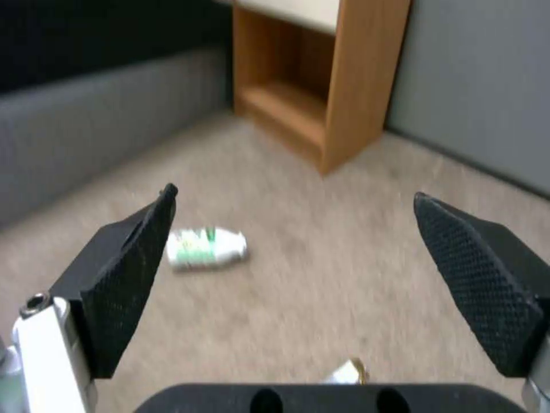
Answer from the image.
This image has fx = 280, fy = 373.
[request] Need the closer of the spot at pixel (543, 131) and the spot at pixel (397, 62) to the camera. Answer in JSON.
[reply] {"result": "spot at pixel (543, 131)"}
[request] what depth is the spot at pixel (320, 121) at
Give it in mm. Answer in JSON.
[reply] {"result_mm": 818}
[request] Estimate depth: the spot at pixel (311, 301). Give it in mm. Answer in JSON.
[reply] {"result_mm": 461}
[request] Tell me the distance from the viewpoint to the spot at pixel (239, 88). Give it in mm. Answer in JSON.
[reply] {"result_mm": 910}
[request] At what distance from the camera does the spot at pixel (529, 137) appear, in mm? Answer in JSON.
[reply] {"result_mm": 689}
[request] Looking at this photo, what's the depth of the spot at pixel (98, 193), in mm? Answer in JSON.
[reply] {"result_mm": 615}
